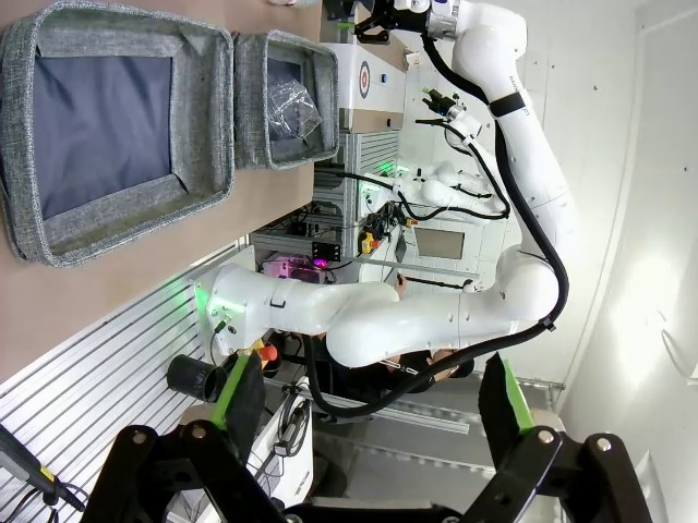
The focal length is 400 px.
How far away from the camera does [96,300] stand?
384mm

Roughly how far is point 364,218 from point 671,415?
6.776 ft

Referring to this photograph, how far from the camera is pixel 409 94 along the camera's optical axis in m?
3.053

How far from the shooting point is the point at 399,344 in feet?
2.322

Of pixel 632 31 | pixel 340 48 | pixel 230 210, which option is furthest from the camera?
pixel 632 31

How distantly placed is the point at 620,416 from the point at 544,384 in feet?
4.246

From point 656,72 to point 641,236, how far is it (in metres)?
1.283

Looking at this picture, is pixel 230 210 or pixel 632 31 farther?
pixel 632 31

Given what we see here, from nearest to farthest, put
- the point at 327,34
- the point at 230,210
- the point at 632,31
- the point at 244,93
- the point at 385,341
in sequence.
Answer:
1. the point at 244,93
2. the point at 230,210
3. the point at 385,341
4. the point at 327,34
5. the point at 632,31

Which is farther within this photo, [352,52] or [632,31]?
[632,31]

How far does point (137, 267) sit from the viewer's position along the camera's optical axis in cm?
44.4

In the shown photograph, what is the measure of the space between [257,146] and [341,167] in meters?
1.310

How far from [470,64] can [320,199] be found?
1.353 metres

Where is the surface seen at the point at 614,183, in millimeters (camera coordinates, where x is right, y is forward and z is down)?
(2159, 2745, -694)

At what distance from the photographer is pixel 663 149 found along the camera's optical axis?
2075 millimetres

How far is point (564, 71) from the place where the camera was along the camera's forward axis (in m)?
2.609

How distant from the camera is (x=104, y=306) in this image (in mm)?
397

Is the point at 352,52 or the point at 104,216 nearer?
the point at 104,216

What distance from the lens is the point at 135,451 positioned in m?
0.086

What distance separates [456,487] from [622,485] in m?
3.203

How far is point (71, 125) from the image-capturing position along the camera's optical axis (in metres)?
0.303

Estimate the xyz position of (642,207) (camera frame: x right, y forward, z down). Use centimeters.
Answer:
(216.4, 239.4, -44.7)

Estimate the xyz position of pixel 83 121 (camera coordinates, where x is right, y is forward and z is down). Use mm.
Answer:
(-275, 317, -148)
